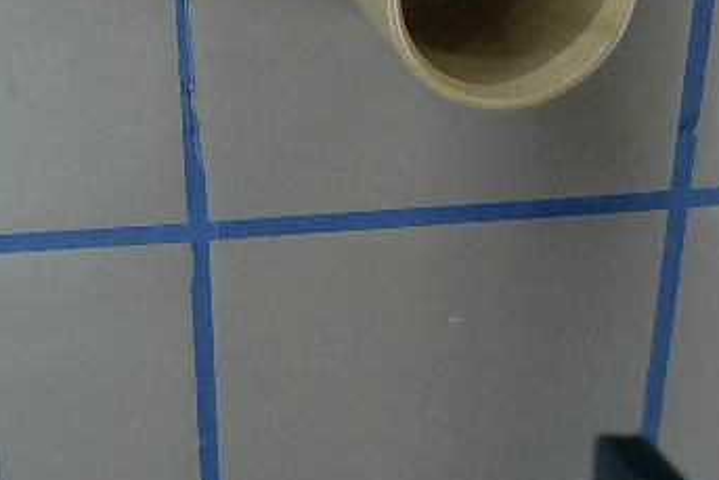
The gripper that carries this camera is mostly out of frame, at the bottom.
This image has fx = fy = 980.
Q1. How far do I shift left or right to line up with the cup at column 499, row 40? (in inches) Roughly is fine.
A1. right by 4 inches

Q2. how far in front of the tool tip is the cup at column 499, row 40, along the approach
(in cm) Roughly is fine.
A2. 21 centimetres

